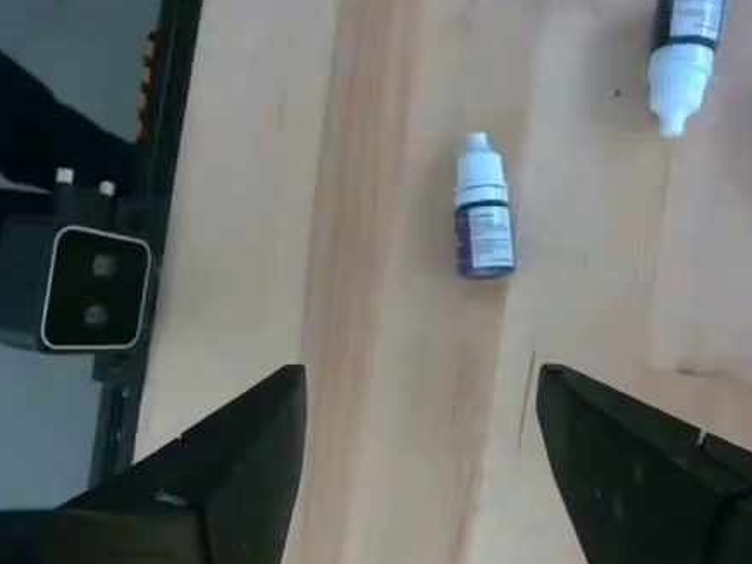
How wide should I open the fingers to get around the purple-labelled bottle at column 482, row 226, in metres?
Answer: 0.018 m
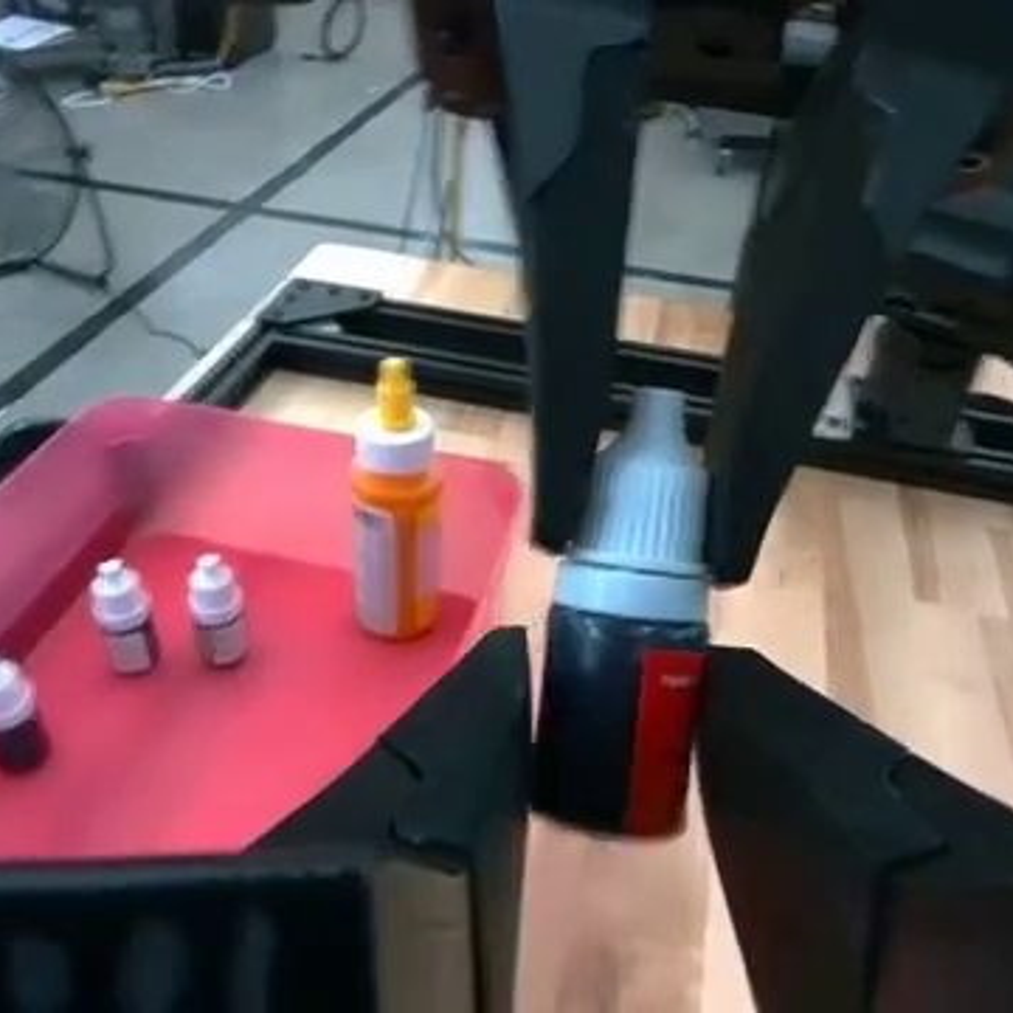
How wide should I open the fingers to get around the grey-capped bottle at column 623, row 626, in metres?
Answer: 0.017 m
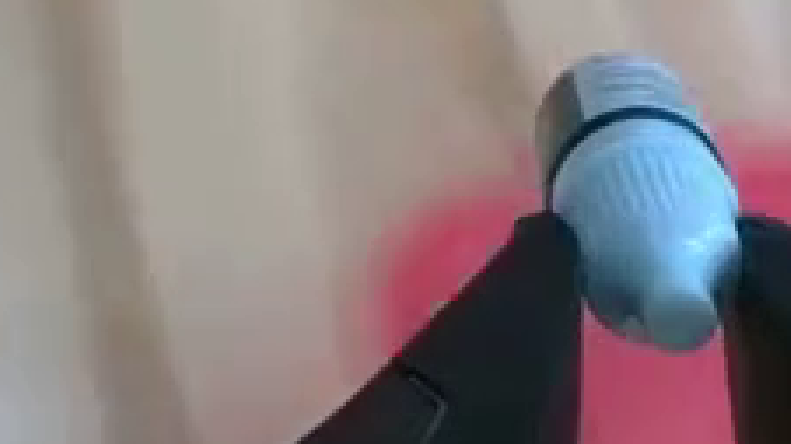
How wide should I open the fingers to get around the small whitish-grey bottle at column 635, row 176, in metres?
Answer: 0.016 m
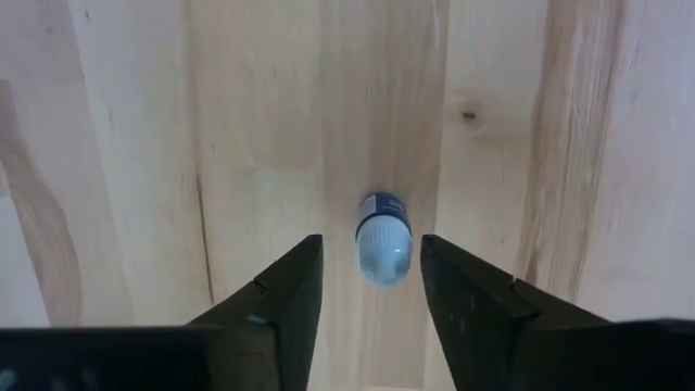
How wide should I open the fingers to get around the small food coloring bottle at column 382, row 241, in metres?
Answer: 0.018 m
